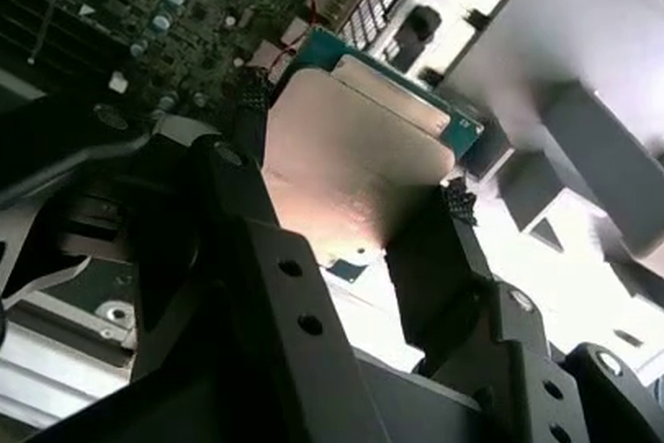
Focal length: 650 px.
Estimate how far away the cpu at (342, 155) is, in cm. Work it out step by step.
True size: about 4.1 cm
Endpoints: (270, 107), (417, 205)
Size in pixels = sqrt((417 - 270)^2 + (205 - 107)^2) = 177 px
Distance = focal length * true size / size in pixels = 650 * 4.1 / 177 = 15.1 cm
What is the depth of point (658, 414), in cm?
10.1
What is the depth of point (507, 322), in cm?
10.9
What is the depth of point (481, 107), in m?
0.375
